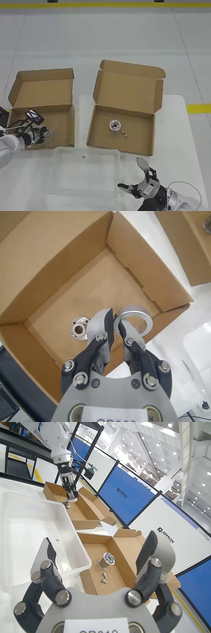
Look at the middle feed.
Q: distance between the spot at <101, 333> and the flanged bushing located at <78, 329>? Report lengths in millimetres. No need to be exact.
140 mm
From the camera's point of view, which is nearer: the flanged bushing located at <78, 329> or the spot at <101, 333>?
The spot at <101, 333>
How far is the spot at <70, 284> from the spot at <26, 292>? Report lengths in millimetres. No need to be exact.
89 mm
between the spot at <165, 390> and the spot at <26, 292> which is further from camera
The spot at <26, 292>
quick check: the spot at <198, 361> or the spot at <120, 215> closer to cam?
The spot at <120, 215>
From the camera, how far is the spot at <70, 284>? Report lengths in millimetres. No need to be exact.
236 mm
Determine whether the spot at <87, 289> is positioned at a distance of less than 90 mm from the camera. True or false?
False
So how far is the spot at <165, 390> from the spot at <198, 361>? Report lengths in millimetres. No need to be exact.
271 mm
